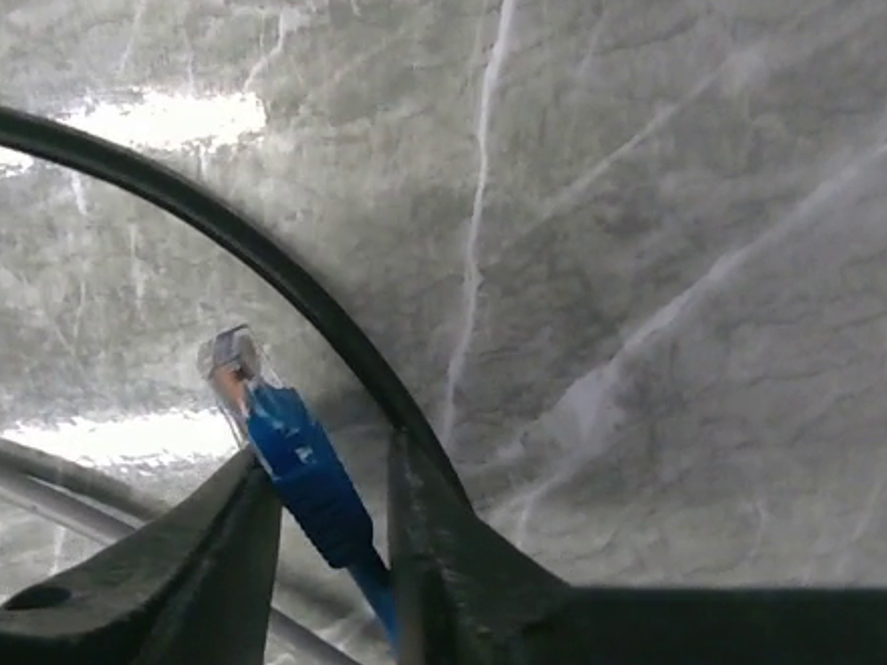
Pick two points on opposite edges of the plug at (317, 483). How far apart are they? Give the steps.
True span ≈ 1.1 cm
Opposite edges: (285, 504), (343, 467)
Span in pixels = sqrt((343 - 285)^2 + (504 - 467)^2) = 69 px
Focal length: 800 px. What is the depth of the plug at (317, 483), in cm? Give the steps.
Depth = focal length * true span / span in pixels = 800 * 1.1 / 69 = 12.8 cm
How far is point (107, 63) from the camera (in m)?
0.14
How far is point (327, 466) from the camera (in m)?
0.13
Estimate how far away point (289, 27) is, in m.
0.14
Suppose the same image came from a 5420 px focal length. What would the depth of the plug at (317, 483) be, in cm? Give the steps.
Depth = focal length * true span / span in pixels = 5420 * 1.1 / 69 = 86.4 cm
